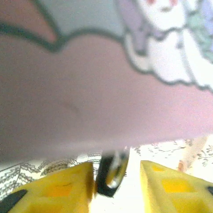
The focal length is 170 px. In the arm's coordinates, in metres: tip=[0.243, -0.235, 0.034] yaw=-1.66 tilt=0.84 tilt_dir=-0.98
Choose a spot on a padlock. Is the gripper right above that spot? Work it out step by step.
Padlock: at (111, 173)
Spot straight below the gripper: (115, 169)
Error right in the image ≈ -0.003 m
Error up in the image ≈ -0.001 m
Image right, in the arm's axes = (cos(yaw), sin(yaw)) = (cos(-1.66), sin(-1.66)) = (-0.089, -0.996)
Image up, in the arm's axes = (-sin(yaw), cos(yaw)) = (0.996, -0.089)
Move = error right × image right + error up × image up = -0.003 × (-0.089, -0.996) + (-0.001) × (0.996, -0.089) = (-0.001, 0.003) m
Target = tip + move = (0.243, -0.235) + (-0.001, 0.003) = (0.242, -0.232) m
Distance to move = √((-0.001)² + 0.003²) = 0.003 m
Lined up (within 0.02 m)? 0.003 < 0.02, so yes
